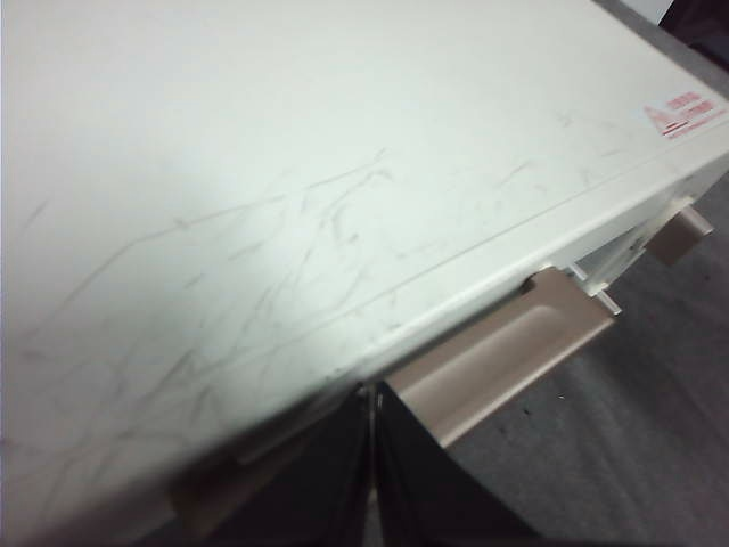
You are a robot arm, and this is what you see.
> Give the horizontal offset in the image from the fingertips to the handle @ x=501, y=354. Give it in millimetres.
right by 36
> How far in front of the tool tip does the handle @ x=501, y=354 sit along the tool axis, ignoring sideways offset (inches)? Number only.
1.1
